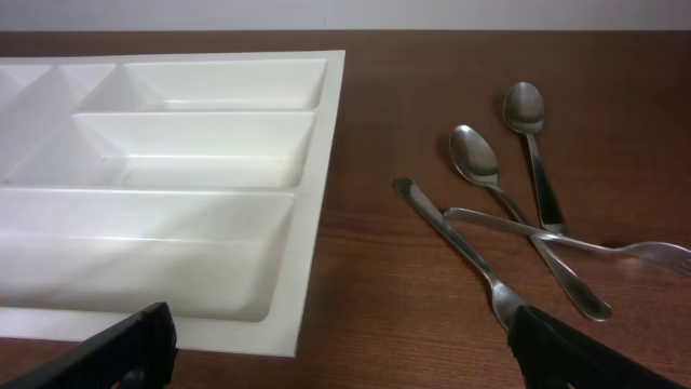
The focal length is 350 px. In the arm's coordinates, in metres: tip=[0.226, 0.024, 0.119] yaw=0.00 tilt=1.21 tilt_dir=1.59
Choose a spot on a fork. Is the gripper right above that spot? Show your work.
Fork: pixel (667, 254)
Where the gripper would land: below the picture
Gap right in the picture: about 0.226 m
Gap up in the picture: about 0.103 m
Picture right, in the arm's axes = (cos(yaw), sin(yaw)) = (cos(0.00), sin(0.00)) = (1.000, 0.000)
Picture up, in the arm's axes = (-sin(yaw), cos(yaw)) = (0.000, 1.000)
Move = gap right * picture right + gap up * picture up = 0.226 * (1.000, 0.000) + 0.103 * (0.000, 1.000) = (0.226, 0.103) m
Target = tip + move = (0.226, 0.024) + (0.226, 0.103) = (0.452, 0.127) m
Length of the move = sqrt(0.226^2 + 0.103^2) = 0.248 m
Lined up (within 0.02 m)? 0.248 >= 0.02, so no
